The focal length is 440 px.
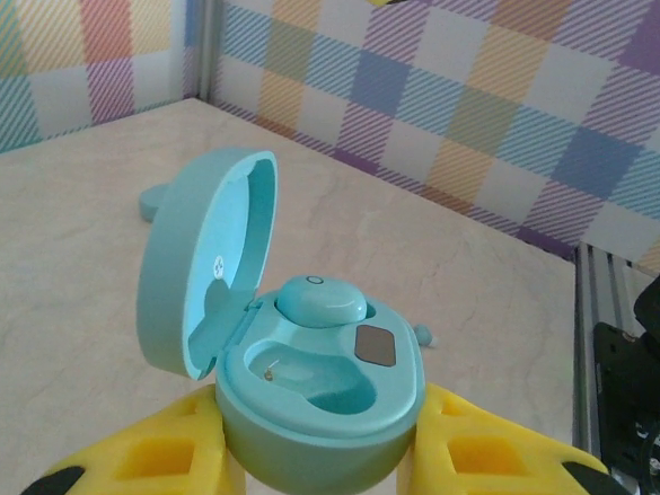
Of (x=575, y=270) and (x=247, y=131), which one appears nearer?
(x=575, y=270)

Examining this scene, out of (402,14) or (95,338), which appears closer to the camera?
(95,338)

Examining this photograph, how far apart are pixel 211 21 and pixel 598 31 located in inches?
24.04

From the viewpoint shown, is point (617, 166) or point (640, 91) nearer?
point (640, 91)

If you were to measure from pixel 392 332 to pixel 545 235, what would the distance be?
723 millimetres

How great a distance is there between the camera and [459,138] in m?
0.72

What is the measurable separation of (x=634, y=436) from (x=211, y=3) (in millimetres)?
852

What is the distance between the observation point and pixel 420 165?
2.534 ft

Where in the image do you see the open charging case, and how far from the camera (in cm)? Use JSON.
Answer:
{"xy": [322, 423], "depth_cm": 6.7}

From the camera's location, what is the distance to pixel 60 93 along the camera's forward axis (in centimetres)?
60.4

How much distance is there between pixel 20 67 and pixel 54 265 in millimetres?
303

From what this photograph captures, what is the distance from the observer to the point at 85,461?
61 mm

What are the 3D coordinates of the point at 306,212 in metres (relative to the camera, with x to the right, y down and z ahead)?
(-0.032, -0.047, 0.592)

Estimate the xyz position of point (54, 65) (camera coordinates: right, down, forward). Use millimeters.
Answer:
(-370, -244, 580)

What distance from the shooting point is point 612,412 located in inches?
16.73

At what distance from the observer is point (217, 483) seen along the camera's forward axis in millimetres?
59

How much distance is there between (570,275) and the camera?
625 mm

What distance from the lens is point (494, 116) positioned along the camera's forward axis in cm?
68.8
